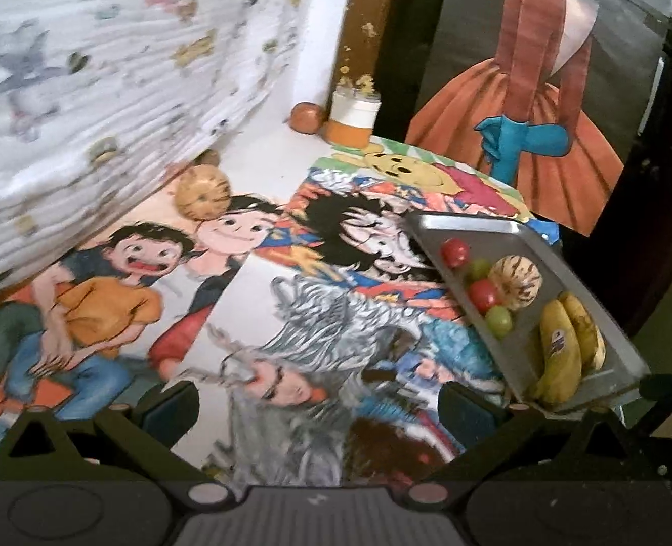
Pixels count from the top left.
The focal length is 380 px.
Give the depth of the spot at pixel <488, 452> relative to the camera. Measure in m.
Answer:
0.070 meters
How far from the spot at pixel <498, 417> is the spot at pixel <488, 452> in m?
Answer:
0.028 meters
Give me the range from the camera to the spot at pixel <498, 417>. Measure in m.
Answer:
0.094 meters
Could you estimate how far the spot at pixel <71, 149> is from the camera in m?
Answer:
0.191 meters
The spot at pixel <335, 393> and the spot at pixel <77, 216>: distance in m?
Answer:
0.213 meters
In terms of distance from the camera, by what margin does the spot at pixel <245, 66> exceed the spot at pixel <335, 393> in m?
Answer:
0.189 meters
